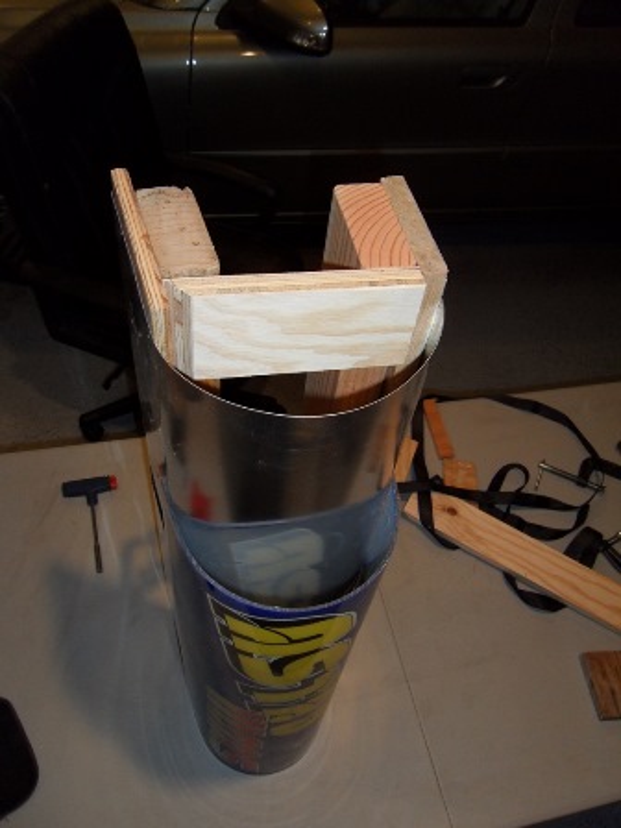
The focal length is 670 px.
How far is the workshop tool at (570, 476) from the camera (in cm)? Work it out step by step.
Opposite edges: (535, 479), (605, 485)
Actual size across the line of sight: about 13.2 cm
Size in pixels = sqrt((605 - 535)^2 + (485 - 479)^2) = 70 px
Distance from the camera = focal length * actual size / size in pixels = 670 * 13.2 / 70 = 126.3 cm
